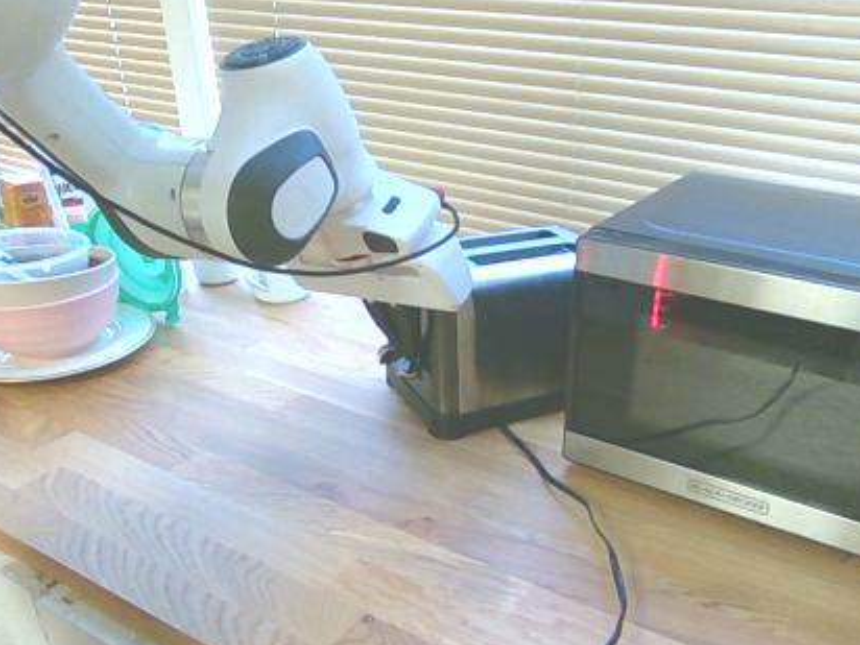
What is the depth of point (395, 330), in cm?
82.8
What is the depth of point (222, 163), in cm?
58.0
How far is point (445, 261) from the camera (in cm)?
70.9
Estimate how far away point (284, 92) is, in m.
0.597
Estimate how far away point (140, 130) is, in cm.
62.8
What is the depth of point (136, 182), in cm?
61.7
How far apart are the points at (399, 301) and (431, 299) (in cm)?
4.0
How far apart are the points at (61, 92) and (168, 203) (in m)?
0.094
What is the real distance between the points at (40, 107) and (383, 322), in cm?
35.7
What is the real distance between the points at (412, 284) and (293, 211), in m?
0.162
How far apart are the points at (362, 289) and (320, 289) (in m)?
0.057
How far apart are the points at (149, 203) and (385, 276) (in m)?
0.211
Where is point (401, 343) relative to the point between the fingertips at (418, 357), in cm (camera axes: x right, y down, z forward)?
-1.5, -1.3, -2.9
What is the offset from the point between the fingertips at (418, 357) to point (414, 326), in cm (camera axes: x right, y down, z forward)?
0.0, -2.8, -4.6
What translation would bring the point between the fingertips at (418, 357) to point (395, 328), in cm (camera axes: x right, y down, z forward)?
-1.9, -2.6, -4.6
